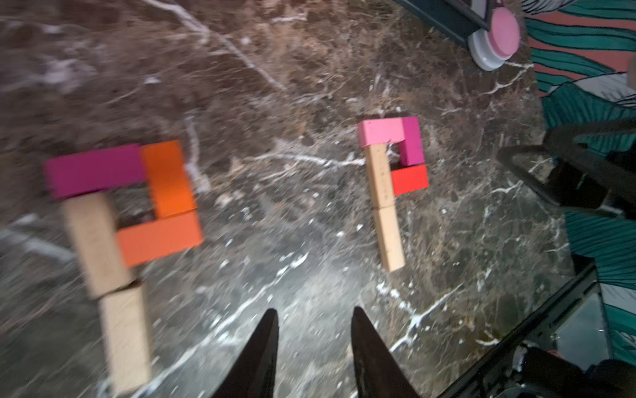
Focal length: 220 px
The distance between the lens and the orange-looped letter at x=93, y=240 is 17.6cm.
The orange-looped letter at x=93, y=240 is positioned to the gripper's left.
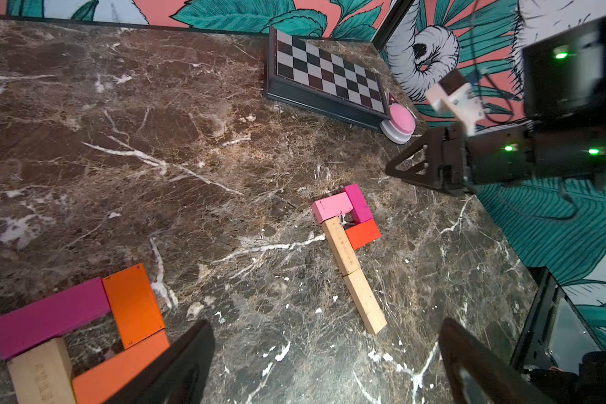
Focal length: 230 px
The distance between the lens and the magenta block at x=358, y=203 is 37.0cm.
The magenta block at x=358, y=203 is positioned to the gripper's right.
